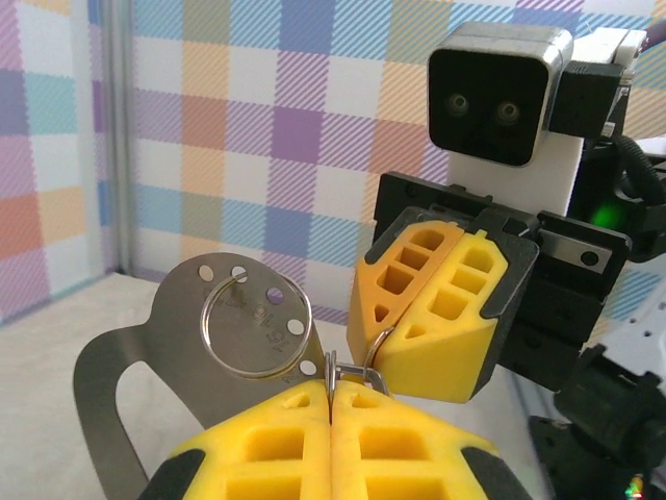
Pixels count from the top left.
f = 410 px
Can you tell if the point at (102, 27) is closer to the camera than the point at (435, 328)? no
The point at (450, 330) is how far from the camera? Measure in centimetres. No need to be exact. 12 cm
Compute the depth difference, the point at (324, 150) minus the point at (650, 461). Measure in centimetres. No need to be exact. 36 cm
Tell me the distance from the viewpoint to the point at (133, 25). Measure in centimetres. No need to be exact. 71 cm
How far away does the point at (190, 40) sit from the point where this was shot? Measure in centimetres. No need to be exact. 70 cm
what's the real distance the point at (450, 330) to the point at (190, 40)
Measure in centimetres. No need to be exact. 75 cm
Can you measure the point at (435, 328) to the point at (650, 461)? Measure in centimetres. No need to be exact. 37 cm
